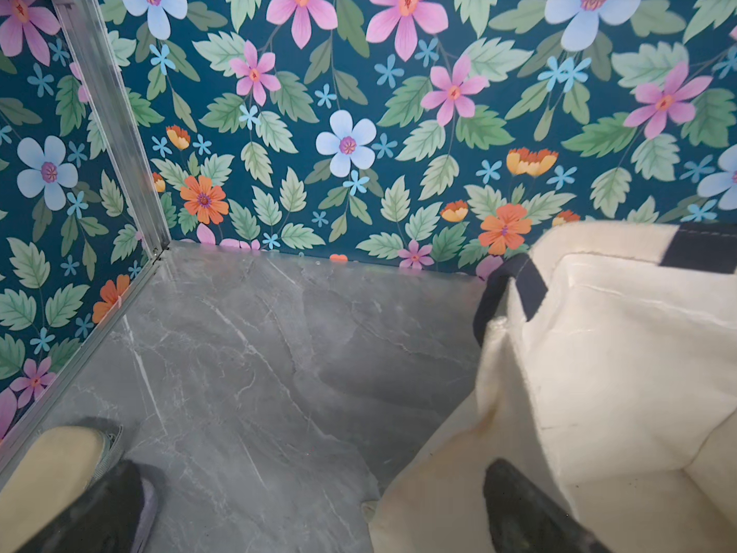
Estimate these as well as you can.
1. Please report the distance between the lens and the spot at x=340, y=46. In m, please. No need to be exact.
0.44 metres
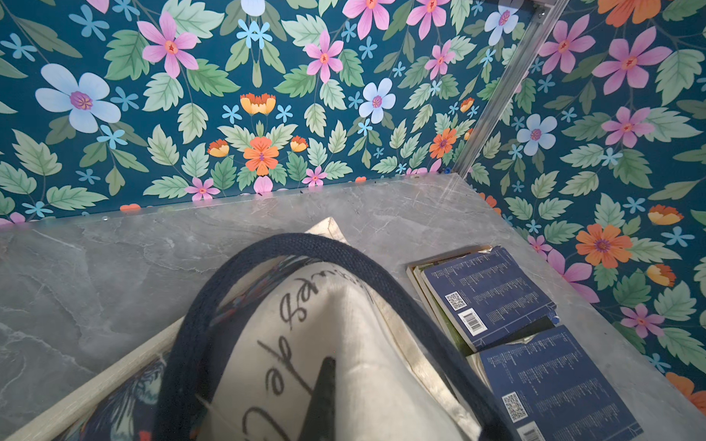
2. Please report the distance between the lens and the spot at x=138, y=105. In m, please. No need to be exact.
0.39 metres
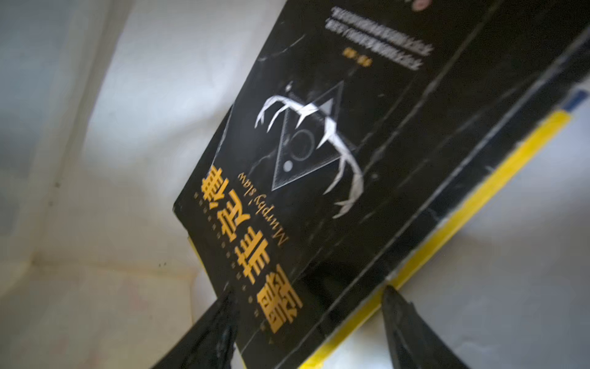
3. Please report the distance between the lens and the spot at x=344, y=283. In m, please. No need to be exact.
0.10 metres
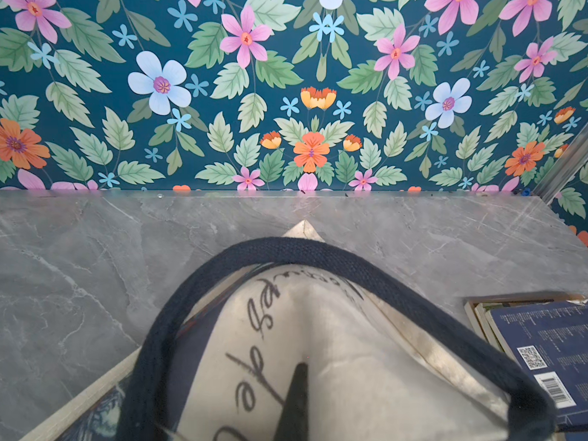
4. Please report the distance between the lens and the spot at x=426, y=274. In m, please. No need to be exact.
0.47 metres
